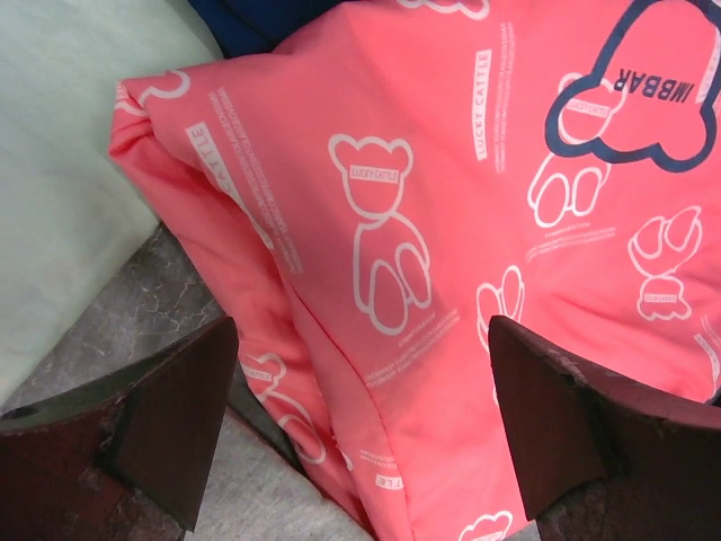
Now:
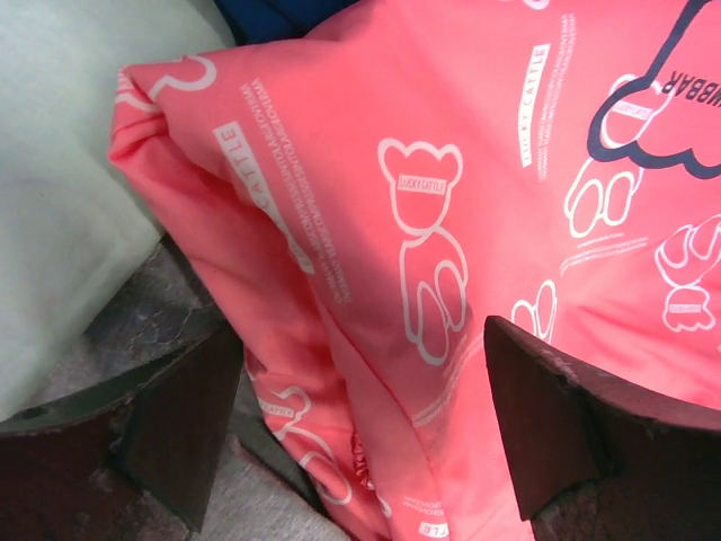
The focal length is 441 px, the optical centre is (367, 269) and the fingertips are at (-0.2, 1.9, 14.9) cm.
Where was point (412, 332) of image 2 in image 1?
[362, 302]
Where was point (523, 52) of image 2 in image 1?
[467, 57]
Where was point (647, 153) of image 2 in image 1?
[612, 149]
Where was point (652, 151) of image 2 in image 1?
[618, 147]
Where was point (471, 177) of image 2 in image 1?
[425, 169]
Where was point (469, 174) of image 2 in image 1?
[422, 165]
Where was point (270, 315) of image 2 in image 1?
[248, 289]
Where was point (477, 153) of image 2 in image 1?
[429, 148]
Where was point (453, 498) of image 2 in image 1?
[406, 454]
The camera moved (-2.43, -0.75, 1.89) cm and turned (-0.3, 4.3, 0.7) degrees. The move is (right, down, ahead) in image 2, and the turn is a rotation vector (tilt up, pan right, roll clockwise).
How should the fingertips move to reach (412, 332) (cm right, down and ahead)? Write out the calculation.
Match in image 1: (362, 302)
Lens distortion: small
Without the rotation = (362, 302) rotated by (0.3, -4.3, -0.7) degrees = (329, 300)
Disparity in x = 329 - 412 = -83 px
Pixels from centre = 329 - 367 = -38 px
Depth = (focal length · move right - pixels from centre · move ahead) / disparity = (441 · (-2.43) - (-38) · 1.89) / (-83) = (-1071.63 - (-71.82)) / (-83) = -999.81 / (-83) = 12.0 cm
Right of the camera = (x - centre x) · depth / focal length = (412 - 367) · 12.0 / 441 = 1.2 cm
Down from the camera = (y - centre y) · depth / focal length = (332 - 269) · 12.0 / 441 = 1.7 cm
Offset = (right, down, depth) - fingertips = (1.2, 1.7, 12.0) - (-0.2, 1.9, 14.9) = (1.4, -0.2, -2.9) cm
Would the fingertips close on that exact spot? no
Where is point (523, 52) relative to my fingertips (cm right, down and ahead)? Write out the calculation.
Match in image 1: (467, 57)
Lens distortion: small
Without the rotation = (467, 57) rotated by (0.3, -4.3, -0.7) degrees = (430, 56)
Disparity in x = 430 - 523 = -93 px
Pixels from centre = 430 - 367 = 63 px
Depth = (focal length · move right - pixels from centre · move ahead) / disparity = (441 · (-2.43) - 63 · 1.89) / (-93) = (-1071.63 - 119.07) / (-93) = -1190.7 / (-93) = 12.8 cm
Right of the camera = (x - centre x) · depth / focal length = (523 - 367) · 12.8 / 441 = 4.5 cm
Down from the camera = (y - centre y) · depth / focal length = (52 - 269) · 12.8 / 441 = -6.3 cm
Offset = (right, down, depth) - fingertips = (4.5, -6.3, 12.8) - (-0.2, 1.9, 14.9) = (4.7, -8.2, -2.1) cm
Would the fingertips close on that exact spot? no
